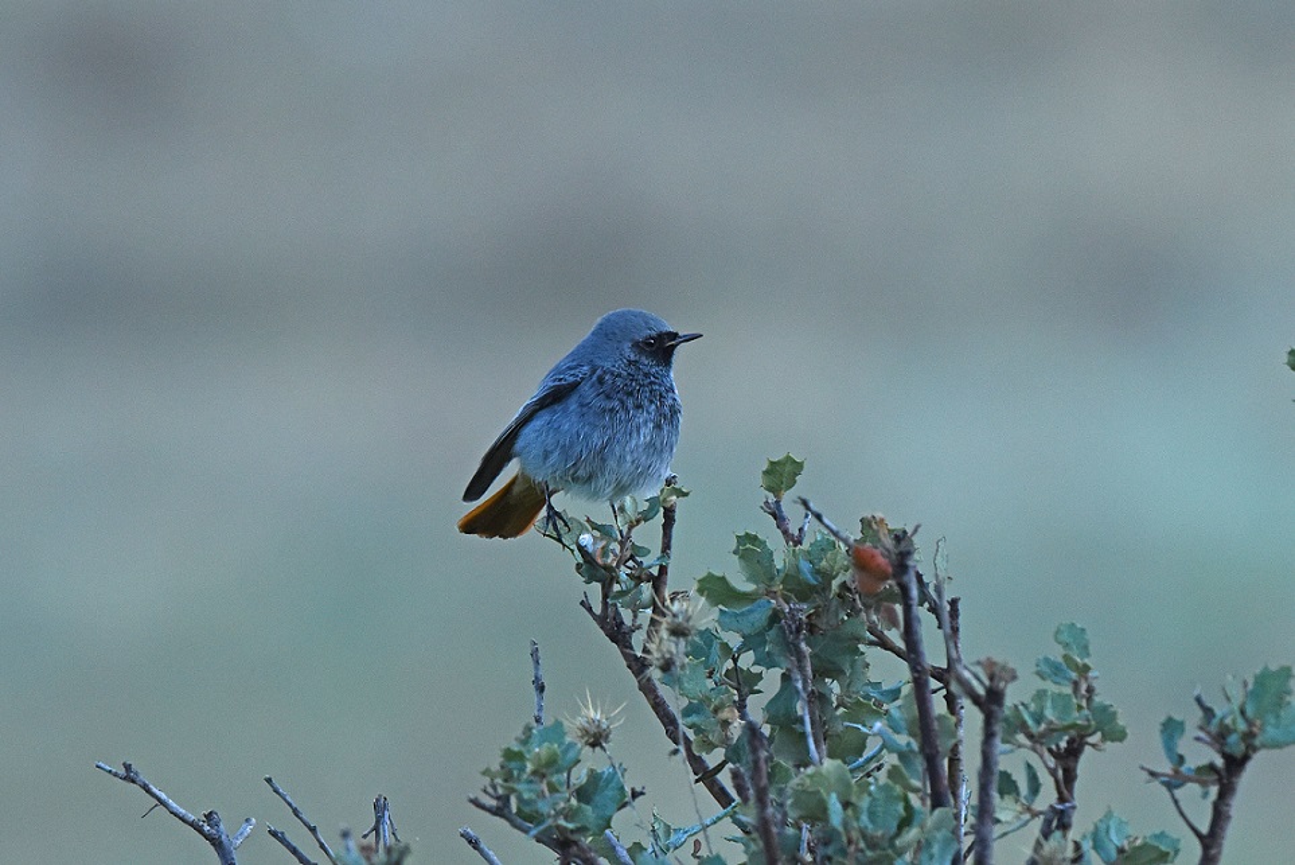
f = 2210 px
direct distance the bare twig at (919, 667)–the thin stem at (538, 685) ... 8.4 inches
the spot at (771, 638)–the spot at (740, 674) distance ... 1.1 inches
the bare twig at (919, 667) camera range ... 36.4 inches
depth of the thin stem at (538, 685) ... 41.6 inches
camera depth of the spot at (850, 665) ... 40.5 inches
